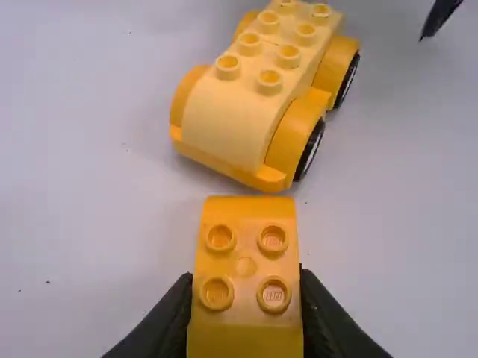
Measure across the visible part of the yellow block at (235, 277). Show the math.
True size ~ 3.1 cm
Edges: (194, 277), (299, 277)
Size in pixels = 299 - 194 = 105 px
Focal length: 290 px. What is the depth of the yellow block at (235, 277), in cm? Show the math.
Distance = focal length * true size / size in pixels = 290 * 3.1 / 105 = 8.6 cm
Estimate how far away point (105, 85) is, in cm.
15.8
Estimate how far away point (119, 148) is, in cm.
13.6
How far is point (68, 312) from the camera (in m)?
0.100
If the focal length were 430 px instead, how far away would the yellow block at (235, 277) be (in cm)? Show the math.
Distance = focal length * true size / size in pixels = 430 * 3.1 / 105 = 12.7 cm
